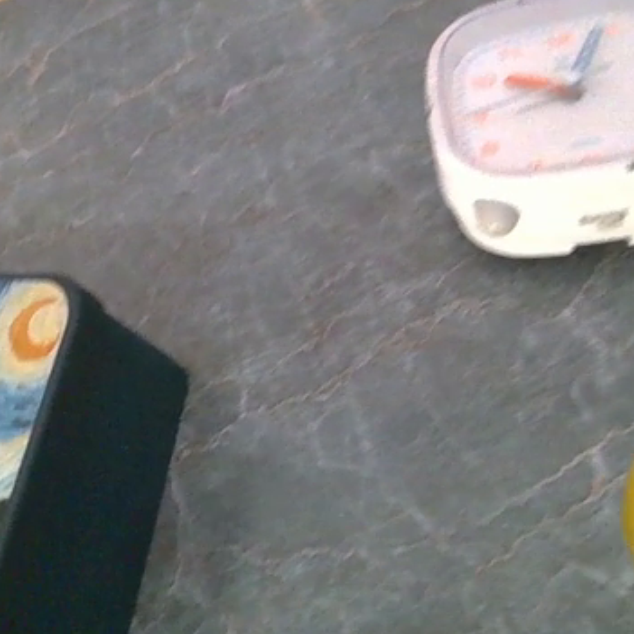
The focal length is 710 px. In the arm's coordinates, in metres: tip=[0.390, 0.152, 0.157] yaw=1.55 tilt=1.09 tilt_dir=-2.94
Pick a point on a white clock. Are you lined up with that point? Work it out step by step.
White clock: at (593, 100)
Spot straight below the gripper: (461, 591)
Error right in the image ≈ 0.068 m
Error up in the image ≈ 0.128 m
Image right, in the arm's axes = (cos(yaw), sin(yaw)) = (cos(1.55), sin(1.55)) = (0.021, 1.000)
Image up, in the arm's axes = (-sin(yaw), cos(yaw)) = (-1.000, 0.021)
Move = error right × image right + error up × image up = 0.068 × (0.021, 1.000) + 0.128 × (-1.000, 0.021) = (-0.127, 0.071) m
Target = tip + move = (0.390, 0.152) + (-0.127, 0.071) = (0.263, 0.223) m
Distance to move = √((-0.127)² + 0.071²) = 0.145 m
Lined up (within 0.02 m)? 0.145 ≥ 0.02, so no
